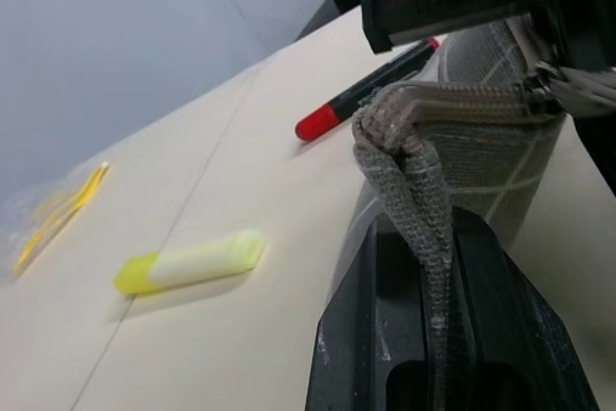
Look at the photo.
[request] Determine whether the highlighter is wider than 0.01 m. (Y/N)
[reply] Y
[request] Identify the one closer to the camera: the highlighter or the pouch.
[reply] The pouch
